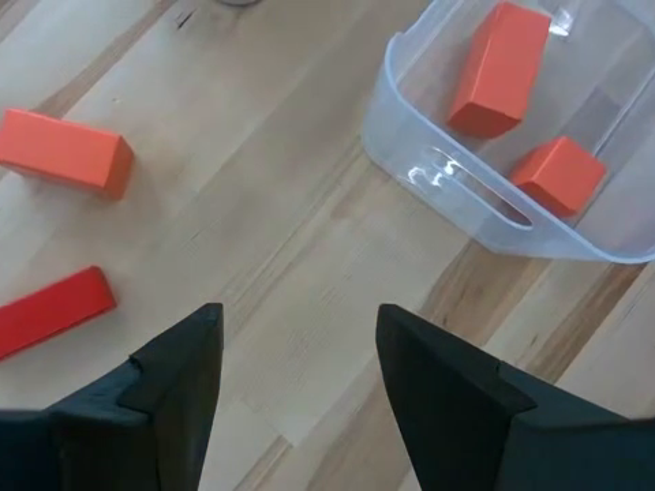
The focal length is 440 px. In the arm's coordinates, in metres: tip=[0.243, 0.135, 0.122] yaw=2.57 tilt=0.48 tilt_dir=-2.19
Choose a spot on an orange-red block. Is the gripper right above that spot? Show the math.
Orange-red block: at (560, 171)
Spot straight below the gripper: (282, 316)
Offset right in the picture ~ 0.141 m
Offset up in the picture ~ 0.073 m
Picture right, in the arm's axes = (cos(yaw), sin(yaw)) = (cos(2.57), sin(2.57)) = (-0.841, 0.541)
Picture up, in the arm's axes = (-sin(yaw), cos(yaw)) = (-0.541, -0.841)
Move = offset right * picture right + offset up * picture up = 0.141 * (-0.841, 0.541) + 0.073 * (-0.541, -0.841) = (-0.158, 0.015) m
Goal = tip + move = (0.243, 0.135) + (-0.158, 0.015) = (0.085, 0.150) m
Distance to move = sqrt((-0.158)**2 + 0.015**2) = 0.159 m
Lined up (within 0.02 m)? 0.159 >= 0.02, so no
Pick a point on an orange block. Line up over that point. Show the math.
Orange block: at (53, 149)
Spot straight below the gripper: (282, 316)
Offset right in the picture ~ -0.116 m
Offset up in the picture ~ 0.085 m
Picture right, in the arm's axes = (cos(yaw), sin(yaw)) = (cos(2.57), sin(2.57)) = (-0.841, 0.541)
Picture up, in the arm's axes = (-sin(yaw), cos(yaw)) = (-0.541, -0.841)
Move = offset right * picture right + offset up * picture up = -0.116 * (-0.841, 0.541) + 0.085 * (-0.541, -0.841) = (0.052, -0.134) m
Goal = tip + move = (0.243, 0.135) + (0.052, -0.134) = (0.295, 0.001) m
Distance to move = sqrt(0.052**2 + (-0.134)**2) = 0.144 m
Lined up to begin with (within 0.02 m)? 0.144 >= 0.02, so no
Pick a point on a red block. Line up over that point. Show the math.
Red block: at (23, 322)
Spot straight below the gripper: (282, 316)
Offset right in the picture ~ -0.134 m
Offset up in the picture ~ -0.002 m
Picture right, in the arm's axes = (cos(yaw), sin(yaw)) = (cos(2.57), sin(2.57)) = (-0.841, 0.541)
Picture up, in the arm's axes = (-sin(yaw), cos(yaw)) = (-0.541, -0.841)
Move = offset right * picture right + offset up * picture up = -0.134 * (-0.841, 0.541) + (-0.002) * (-0.541, -0.841) = (0.114, -0.071) m
Goal = tip + move = (0.243, 0.135) + (0.114, -0.071) = (0.357, 0.064) m
Distance to move = sqrt(0.114**2 + (-0.071)**2) = 0.134 m
Lined up to begin with (within 0.02 m)? 0.134 >= 0.02, so no
